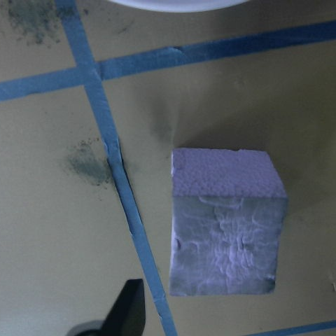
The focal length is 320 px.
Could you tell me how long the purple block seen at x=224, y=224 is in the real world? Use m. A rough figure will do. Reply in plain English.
Tip to tip, the purple block seen at x=224, y=224 measures about 0.08 meters.

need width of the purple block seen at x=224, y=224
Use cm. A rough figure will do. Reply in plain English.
The purple block seen at x=224, y=224 has a width of 5 centimeters.

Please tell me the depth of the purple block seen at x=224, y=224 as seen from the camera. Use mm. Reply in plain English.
From where the picture was taken, the purple block seen at x=224, y=224 is about 157 millimeters away.

